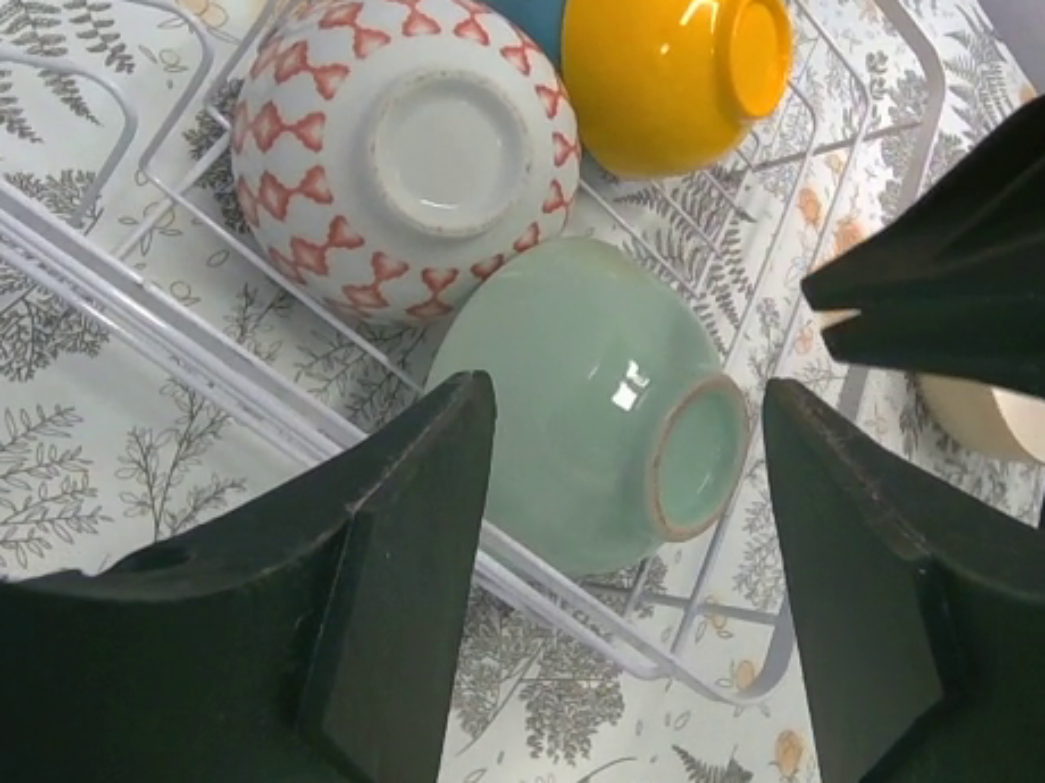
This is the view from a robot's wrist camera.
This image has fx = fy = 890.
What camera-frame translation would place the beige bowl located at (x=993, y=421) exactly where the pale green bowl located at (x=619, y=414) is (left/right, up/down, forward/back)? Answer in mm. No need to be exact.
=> left 203, up 37, back 230
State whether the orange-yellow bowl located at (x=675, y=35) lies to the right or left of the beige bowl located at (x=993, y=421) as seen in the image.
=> left
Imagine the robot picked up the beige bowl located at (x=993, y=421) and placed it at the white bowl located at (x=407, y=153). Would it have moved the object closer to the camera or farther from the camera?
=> closer
